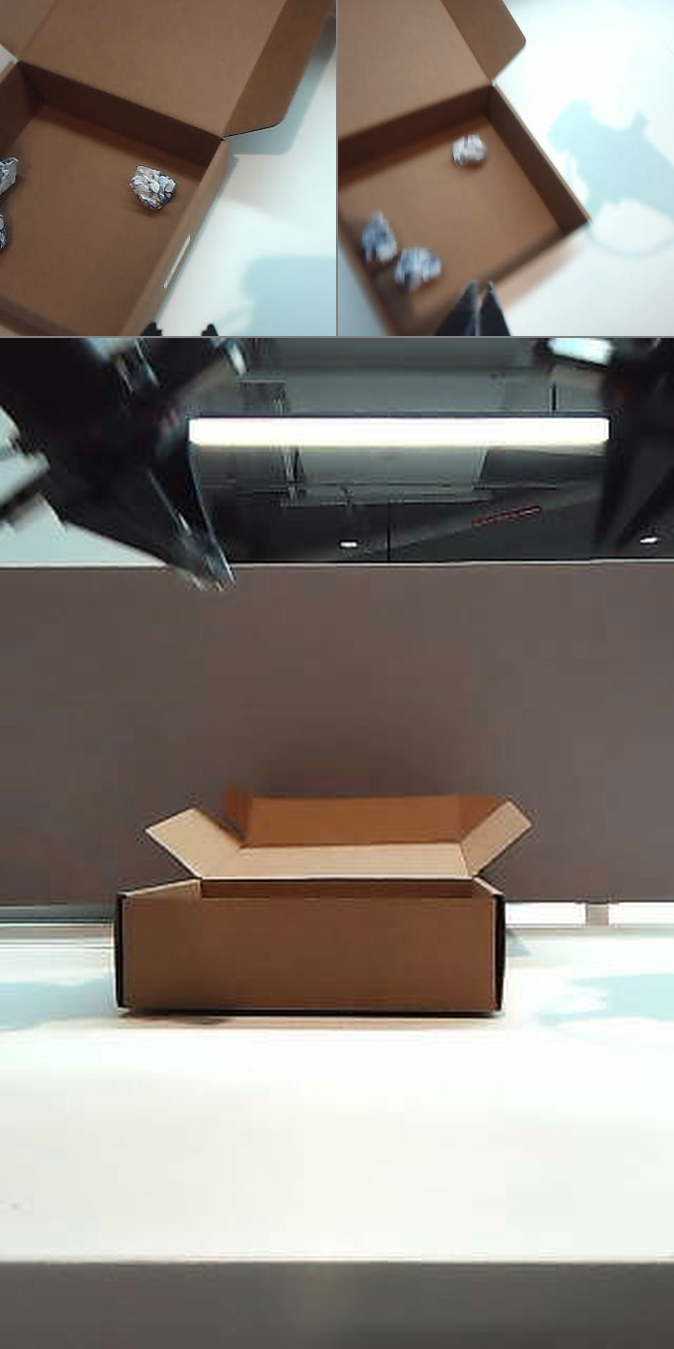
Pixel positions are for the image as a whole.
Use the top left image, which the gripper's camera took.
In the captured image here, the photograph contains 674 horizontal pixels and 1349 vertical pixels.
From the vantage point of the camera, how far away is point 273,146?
0.400 m

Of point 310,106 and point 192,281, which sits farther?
point 310,106

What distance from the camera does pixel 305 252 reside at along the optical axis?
35.5 centimetres

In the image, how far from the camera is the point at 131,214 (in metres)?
0.391

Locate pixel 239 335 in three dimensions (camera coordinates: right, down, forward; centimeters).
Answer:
(5.6, 13.0, 33.7)

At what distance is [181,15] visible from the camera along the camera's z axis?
0.387 metres

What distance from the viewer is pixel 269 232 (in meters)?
0.367

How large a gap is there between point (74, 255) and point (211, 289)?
119mm

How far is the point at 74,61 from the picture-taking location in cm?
39.3

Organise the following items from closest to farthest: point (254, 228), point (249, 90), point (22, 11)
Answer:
1. point (249, 90)
2. point (254, 228)
3. point (22, 11)

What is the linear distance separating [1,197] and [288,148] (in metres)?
0.262

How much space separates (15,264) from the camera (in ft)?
1.267

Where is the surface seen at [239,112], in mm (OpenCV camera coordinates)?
(56, -44, 341)

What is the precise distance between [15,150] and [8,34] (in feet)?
0.345

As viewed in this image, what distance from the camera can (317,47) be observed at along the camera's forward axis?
0.439 meters

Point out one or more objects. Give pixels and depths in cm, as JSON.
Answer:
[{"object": "shallow brown cardboard paper box", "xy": [94, 259], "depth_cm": 37.8}]

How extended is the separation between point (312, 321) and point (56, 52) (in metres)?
0.310
